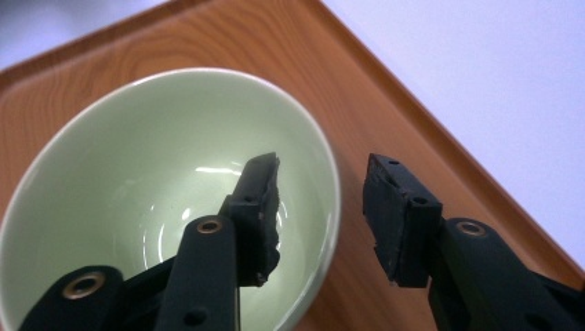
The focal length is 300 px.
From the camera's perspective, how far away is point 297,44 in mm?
225

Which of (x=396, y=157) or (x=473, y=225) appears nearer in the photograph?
(x=473, y=225)

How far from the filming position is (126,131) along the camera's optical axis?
0.512 ft

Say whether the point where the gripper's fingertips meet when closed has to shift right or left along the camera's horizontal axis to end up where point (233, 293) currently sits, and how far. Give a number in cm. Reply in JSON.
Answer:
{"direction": "left", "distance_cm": 1.9}

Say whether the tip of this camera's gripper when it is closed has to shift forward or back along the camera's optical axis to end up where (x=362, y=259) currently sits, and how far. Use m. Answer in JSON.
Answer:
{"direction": "forward", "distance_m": 0.040}

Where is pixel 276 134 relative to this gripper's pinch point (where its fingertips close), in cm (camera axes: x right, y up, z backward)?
(-1.7, 2.2, -3.8)

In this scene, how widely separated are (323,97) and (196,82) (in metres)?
0.087

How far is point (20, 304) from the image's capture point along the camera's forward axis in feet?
0.333

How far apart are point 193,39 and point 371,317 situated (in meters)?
0.231

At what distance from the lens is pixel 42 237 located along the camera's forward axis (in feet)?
0.402

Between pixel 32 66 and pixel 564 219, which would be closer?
pixel 564 219

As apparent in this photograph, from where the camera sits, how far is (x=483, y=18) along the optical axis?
0.223m

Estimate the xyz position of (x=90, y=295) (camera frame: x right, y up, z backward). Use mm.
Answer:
(-36, -24, -54)

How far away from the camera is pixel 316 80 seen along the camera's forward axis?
208 mm

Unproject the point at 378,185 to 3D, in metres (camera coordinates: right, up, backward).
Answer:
(0.027, -0.006, -0.094)

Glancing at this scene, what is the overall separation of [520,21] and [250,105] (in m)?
0.215

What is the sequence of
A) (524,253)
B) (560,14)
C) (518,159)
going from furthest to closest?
(560,14), (518,159), (524,253)

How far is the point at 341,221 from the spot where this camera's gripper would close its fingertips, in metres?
0.059

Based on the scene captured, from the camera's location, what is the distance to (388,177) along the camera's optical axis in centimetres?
8.9

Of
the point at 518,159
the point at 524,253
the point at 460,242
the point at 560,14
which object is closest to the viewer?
the point at 460,242

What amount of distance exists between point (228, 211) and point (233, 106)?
9.0 cm

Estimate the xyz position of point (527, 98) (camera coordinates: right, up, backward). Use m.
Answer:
(0.149, 0.042, -0.188)

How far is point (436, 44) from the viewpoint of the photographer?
0.216 meters

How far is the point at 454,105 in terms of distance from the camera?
0.628 ft

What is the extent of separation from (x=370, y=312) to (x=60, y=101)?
0.256 metres

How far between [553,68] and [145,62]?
29.0 cm

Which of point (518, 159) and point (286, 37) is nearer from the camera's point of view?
point (518, 159)
